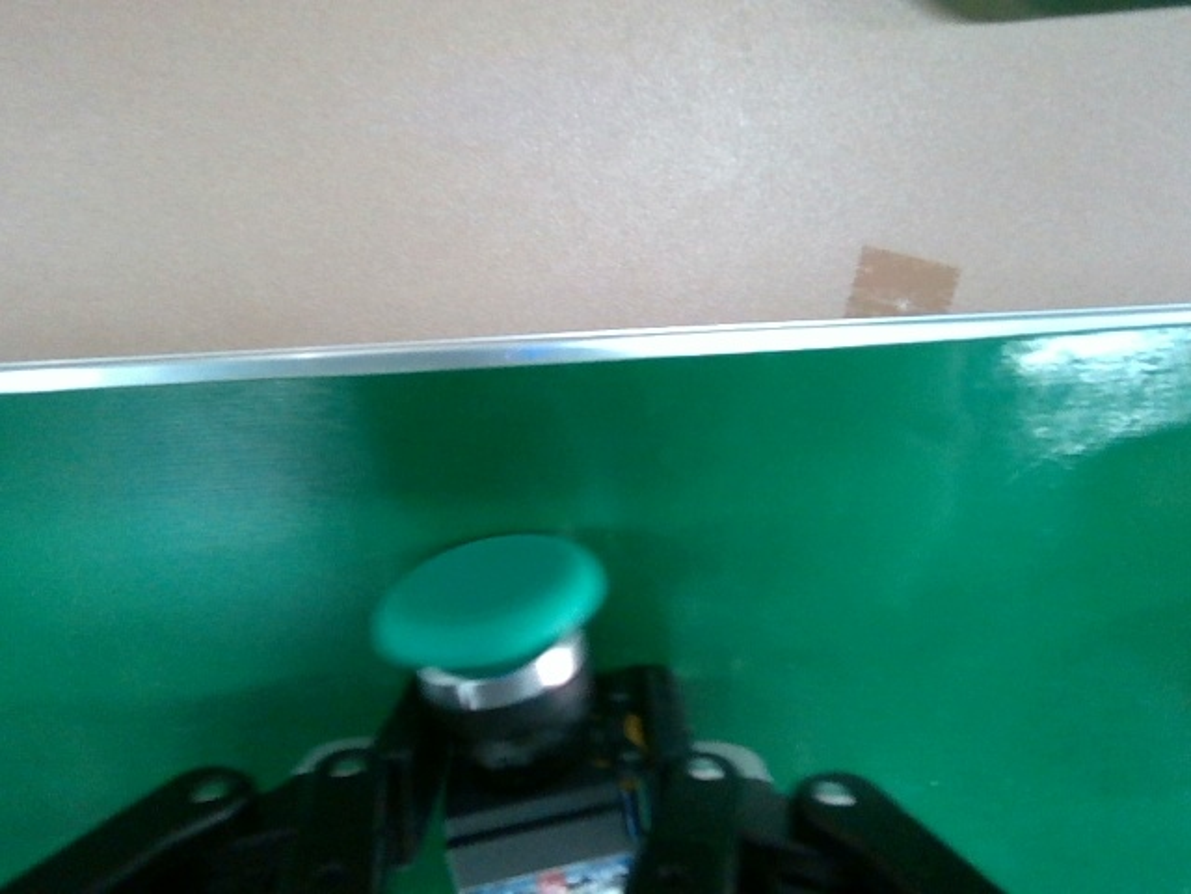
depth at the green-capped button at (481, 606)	133 millimetres.
